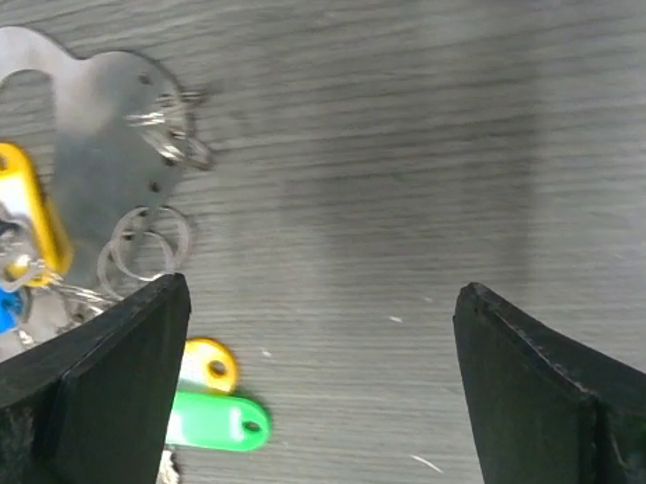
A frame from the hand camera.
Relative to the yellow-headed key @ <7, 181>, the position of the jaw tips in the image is lower.
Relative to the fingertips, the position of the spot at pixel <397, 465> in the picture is lower.
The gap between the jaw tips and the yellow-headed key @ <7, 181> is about 11.8 cm.
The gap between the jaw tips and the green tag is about 8.0 cm.
